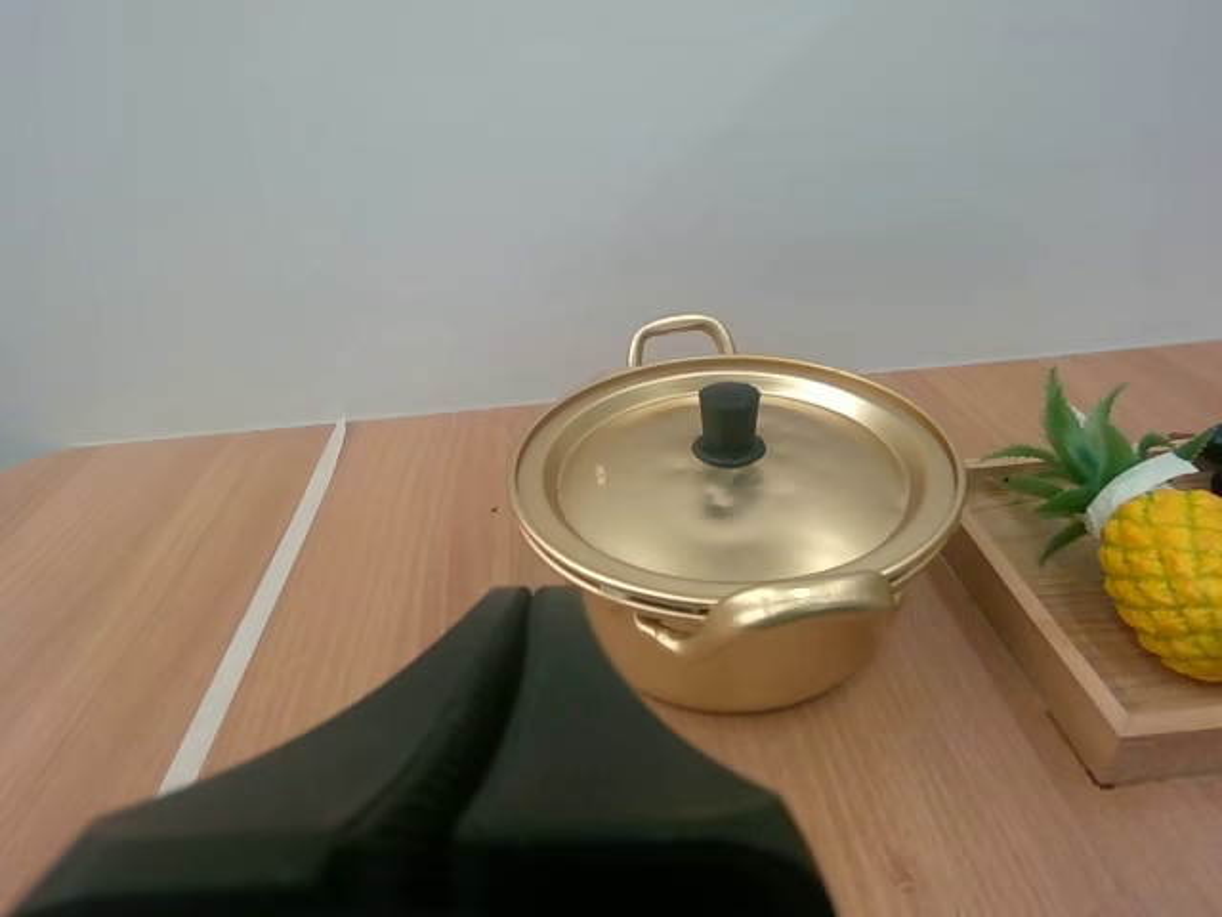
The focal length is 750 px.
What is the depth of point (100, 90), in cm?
37.8
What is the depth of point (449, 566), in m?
0.360
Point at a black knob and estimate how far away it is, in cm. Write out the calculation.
Position in the image: (728, 423)
Edges: (729, 383), (729, 467)
Apparent span = 467 - 383 = 84 px
Physical span ≈ 3.2 cm
Depth = focal length · physical span / apparent span = 750 · 3.2 / 84 = 28.6 cm
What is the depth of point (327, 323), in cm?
45.6
